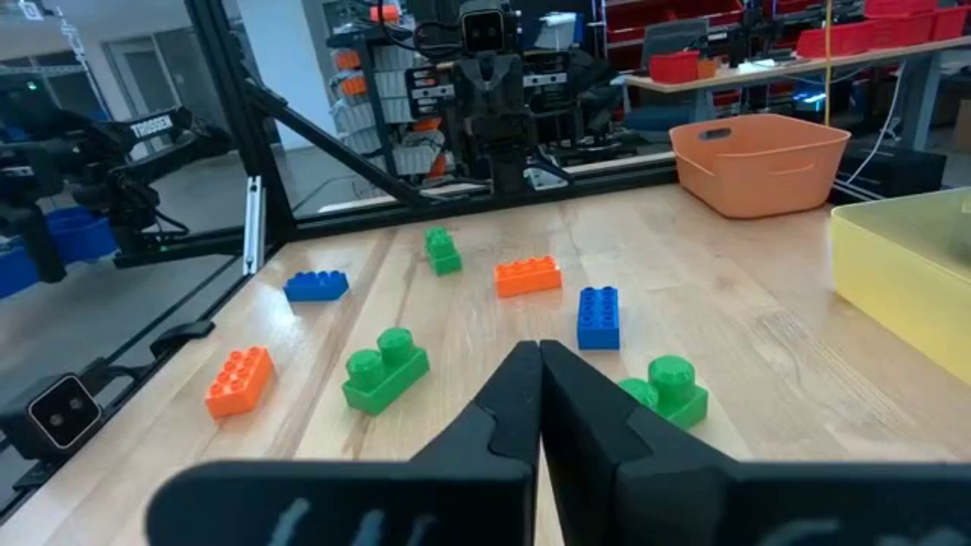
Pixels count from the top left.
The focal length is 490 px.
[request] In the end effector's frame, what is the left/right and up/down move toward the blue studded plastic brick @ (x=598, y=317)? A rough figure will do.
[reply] 8 centimetres right, 11 centimetres down
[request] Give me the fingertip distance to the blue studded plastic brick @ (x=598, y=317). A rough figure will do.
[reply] 29 centimetres
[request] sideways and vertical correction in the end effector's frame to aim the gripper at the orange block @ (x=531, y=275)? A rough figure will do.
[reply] 3 centimetres right, 11 centimetres down
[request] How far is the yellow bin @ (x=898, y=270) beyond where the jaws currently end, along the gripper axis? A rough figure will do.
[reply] 20 centimetres
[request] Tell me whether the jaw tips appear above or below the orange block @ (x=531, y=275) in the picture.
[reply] below
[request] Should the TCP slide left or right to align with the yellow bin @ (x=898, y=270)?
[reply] right
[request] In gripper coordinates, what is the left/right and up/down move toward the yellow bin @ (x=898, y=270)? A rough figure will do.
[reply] 26 centimetres right, 5 centimetres down
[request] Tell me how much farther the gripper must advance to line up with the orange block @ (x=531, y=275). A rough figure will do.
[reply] 35 centimetres
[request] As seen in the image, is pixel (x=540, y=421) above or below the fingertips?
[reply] below
